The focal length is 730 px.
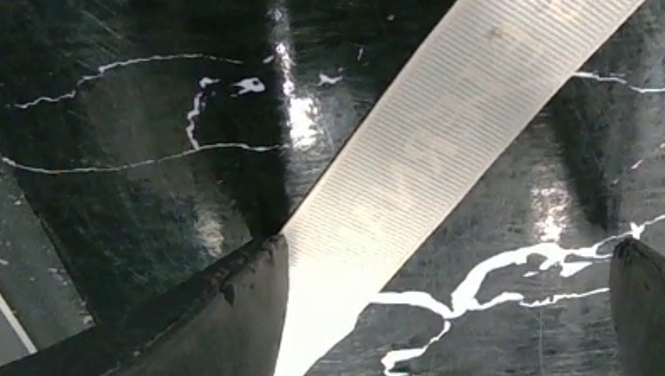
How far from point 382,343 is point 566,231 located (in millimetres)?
52

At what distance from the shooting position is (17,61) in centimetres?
12.9

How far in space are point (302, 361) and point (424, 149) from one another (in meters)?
0.068

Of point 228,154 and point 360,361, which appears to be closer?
point 228,154

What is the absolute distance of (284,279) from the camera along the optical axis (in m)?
0.151

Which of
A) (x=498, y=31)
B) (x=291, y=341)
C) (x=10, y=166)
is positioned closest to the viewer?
(x=498, y=31)

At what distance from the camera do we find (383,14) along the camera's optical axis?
0.119m

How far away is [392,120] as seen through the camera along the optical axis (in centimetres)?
13.2

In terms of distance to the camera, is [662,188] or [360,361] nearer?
[662,188]

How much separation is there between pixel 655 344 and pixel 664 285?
0.010 meters

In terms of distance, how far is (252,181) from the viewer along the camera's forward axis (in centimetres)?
14.3

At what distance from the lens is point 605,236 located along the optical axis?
0.484 feet

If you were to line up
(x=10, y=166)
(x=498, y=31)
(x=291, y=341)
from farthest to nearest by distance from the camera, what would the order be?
(x=291, y=341) → (x=10, y=166) → (x=498, y=31)

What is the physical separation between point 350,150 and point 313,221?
0.019m

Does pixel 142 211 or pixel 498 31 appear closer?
pixel 498 31

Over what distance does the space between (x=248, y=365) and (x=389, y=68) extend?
0.056 metres

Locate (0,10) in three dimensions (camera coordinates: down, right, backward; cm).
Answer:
(-2.8, -5.1, -12.3)

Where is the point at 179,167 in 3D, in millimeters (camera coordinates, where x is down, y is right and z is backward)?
(-4, -27, -142)

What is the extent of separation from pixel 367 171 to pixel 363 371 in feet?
0.202

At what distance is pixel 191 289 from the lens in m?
0.116

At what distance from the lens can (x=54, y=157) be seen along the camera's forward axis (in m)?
0.142

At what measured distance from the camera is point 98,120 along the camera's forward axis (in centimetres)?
13.6

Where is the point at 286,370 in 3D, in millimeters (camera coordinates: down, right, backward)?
(43, -10, -179)
